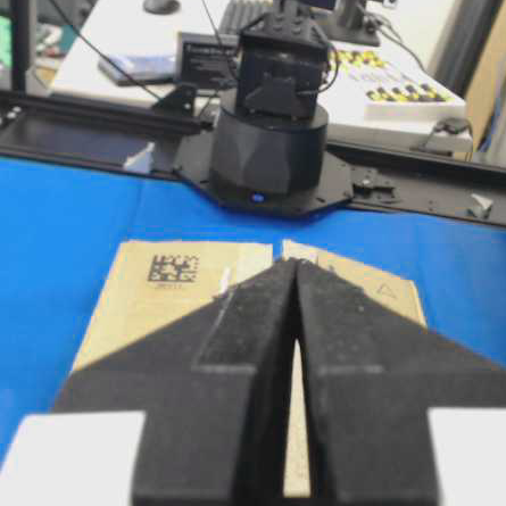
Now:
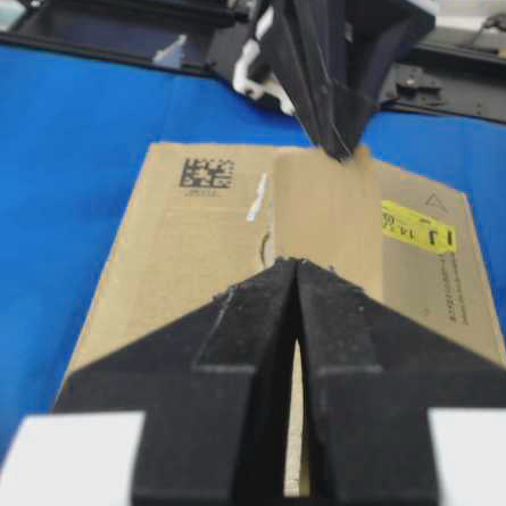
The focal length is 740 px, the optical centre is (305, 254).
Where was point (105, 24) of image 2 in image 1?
[77, 133]
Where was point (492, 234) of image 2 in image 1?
[445, 322]
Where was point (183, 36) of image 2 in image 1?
[152, 144]
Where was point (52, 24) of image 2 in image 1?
[27, 134]
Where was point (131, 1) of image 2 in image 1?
[102, 112]
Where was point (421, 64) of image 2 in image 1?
[375, 165]
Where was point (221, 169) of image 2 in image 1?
[186, 265]
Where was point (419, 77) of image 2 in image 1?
[373, 178]
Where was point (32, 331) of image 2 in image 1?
[4, 423]
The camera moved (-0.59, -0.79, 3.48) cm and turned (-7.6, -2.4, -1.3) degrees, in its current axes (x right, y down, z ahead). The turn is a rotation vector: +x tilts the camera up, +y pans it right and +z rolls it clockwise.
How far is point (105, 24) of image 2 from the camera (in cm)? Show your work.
In image 1: (77, 133)
Lens distortion: small
Without the rotation = (77, 133) rotated by (7.6, 2.4, 1.3) degrees = (108, 27)
Disparity in x = 108 - 105 = 3 px, too small to triangulate
Estimated depth ≈ 87.7 cm
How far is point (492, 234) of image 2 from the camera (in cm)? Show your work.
In image 1: (445, 322)
Lens distortion: small
Without the rotation = (445, 322) rotated by (7.6, 2.4, 1.3) degrees = (476, 227)
Disparity in x = 476 - 492 = -16 px
Pixels from centre = 476 - 305 = 171 px
Depth = (focal length · move right - pixels from centre · move ahead) / disparity = (740 · (-0.59) - 171 · 3.48) / (-16) = (-436.6 - 595.08) / (-16) = -1031.68 / (-16) = 64.5 cm
